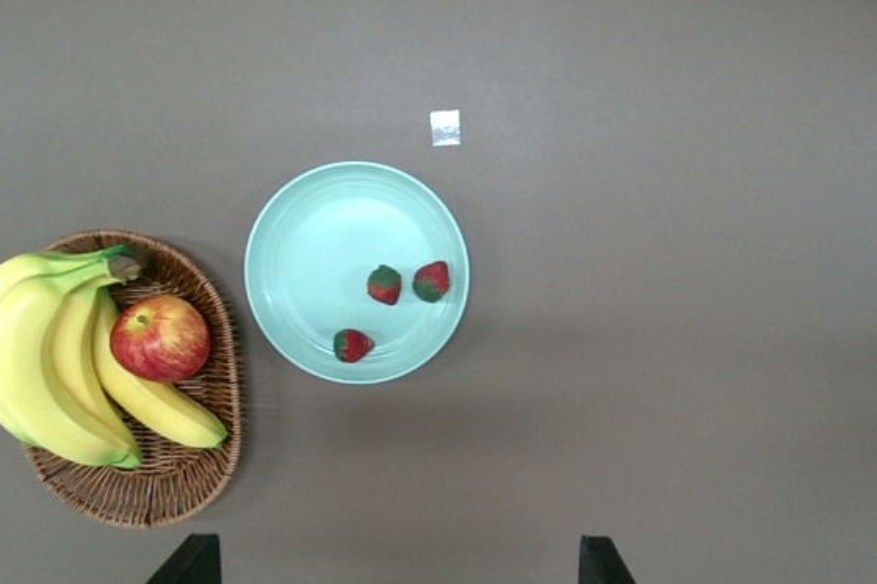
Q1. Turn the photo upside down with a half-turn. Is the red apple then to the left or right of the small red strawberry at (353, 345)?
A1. right

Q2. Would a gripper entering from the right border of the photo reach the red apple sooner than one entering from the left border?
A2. no

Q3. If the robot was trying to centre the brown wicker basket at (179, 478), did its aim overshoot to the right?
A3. yes

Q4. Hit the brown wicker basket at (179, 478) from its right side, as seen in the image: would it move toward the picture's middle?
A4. no

